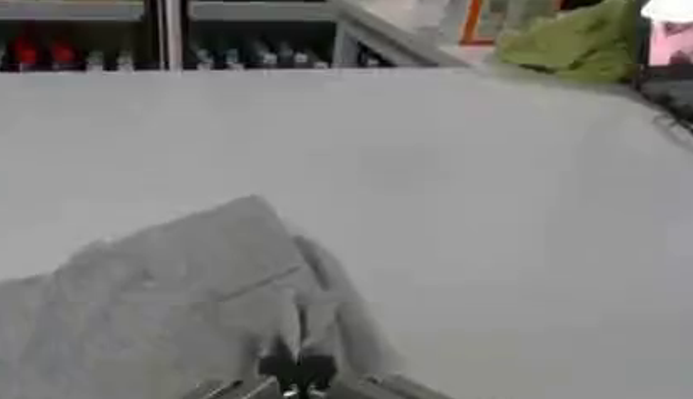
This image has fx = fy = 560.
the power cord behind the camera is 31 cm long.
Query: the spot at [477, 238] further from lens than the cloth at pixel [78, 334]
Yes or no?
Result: yes
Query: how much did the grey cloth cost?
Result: there's no way to tell its price from the photo.
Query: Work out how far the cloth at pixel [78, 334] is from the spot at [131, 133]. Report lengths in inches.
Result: Just about 10 in.
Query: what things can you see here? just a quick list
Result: grey cloth, pale table, gripper, green fabric, shelves with small items
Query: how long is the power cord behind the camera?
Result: it's 31 cm long.
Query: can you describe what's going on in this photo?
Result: a gripper at the bottom edge is pinching or touching a crumpled grey cloth on a pale, mostly empty table. behind the table there are shelves holding rows of small items, and some green fabric is bunched up in the top right corner.
